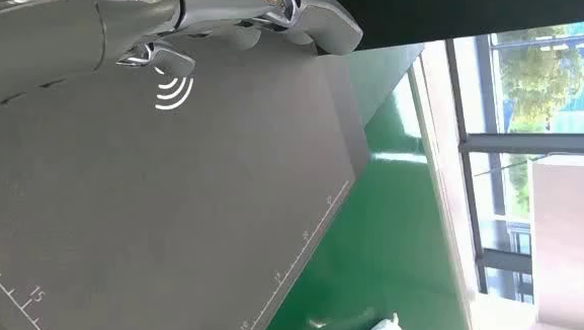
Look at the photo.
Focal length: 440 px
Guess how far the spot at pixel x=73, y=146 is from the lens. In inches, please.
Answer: 7.9
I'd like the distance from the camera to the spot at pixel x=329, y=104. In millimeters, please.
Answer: 417
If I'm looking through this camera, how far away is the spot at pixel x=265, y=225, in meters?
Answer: 0.342
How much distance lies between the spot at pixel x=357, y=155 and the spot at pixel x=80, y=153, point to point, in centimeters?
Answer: 31.5
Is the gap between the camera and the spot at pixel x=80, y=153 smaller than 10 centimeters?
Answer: Nope.
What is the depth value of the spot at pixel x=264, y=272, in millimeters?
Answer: 343
